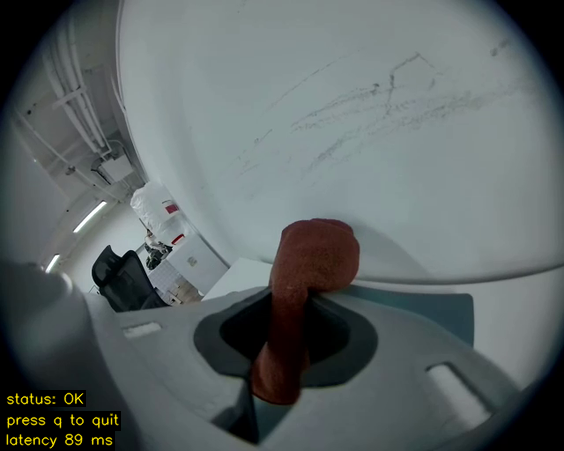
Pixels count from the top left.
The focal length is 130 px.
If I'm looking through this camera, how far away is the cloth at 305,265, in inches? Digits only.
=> 3.8
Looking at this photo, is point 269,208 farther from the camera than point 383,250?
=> Yes.
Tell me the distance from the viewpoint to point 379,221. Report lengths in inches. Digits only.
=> 3.9
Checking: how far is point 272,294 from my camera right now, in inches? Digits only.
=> 3.6
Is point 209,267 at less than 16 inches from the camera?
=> No.
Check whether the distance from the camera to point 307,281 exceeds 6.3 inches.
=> No.
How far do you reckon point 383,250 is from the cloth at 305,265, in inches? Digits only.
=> 3.2
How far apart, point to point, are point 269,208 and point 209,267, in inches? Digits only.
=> 37.7
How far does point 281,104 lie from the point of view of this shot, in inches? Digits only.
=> 3.5
